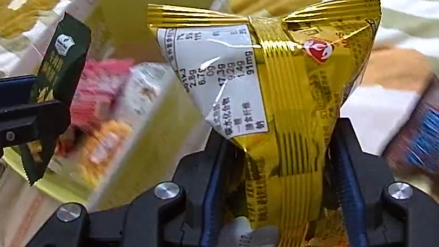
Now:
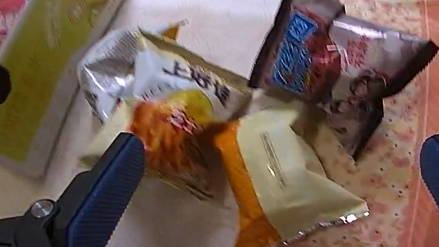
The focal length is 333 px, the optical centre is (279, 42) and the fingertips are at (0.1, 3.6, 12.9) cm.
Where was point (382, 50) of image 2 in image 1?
out of view
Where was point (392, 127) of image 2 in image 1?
out of view
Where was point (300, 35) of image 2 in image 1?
[434, 126]
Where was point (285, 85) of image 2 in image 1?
[420, 164]
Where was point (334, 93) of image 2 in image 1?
out of view
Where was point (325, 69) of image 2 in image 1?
out of view
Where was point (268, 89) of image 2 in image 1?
[399, 166]
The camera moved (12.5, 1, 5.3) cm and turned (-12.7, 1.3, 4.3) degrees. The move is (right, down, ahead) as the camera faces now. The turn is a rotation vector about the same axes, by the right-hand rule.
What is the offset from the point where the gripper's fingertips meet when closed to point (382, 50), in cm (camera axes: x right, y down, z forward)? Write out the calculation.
Match in image 1: out of view, so can't triangulate
Depth ≈ 22.0 cm
Right of the camera ≈ 7.0 cm
Down from the camera ≈ 0.5 cm
Offset = (right, down, depth) − fingertips = (7.0, 0.5, 22.0) − (0.1, 3.6, 12.9) = (6.9, -3.1, 9.1) cm
Would the fingertips close on that exact spot? no
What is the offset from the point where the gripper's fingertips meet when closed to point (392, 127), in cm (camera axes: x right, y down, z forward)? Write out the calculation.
Match in image 1: out of view, so can't triangulate
Depth ≈ 26.2 cm
Right of the camera ≈ 9.5 cm
Down from the camera ≈ 7.1 cm
Offset = (right, down, depth) − fingertips = (9.5, 7.1, 26.2) − (0.1, 3.6, 12.9) = (9.4, 3.5, 13.3) cm
Would the fingertips close on that exact spot? no
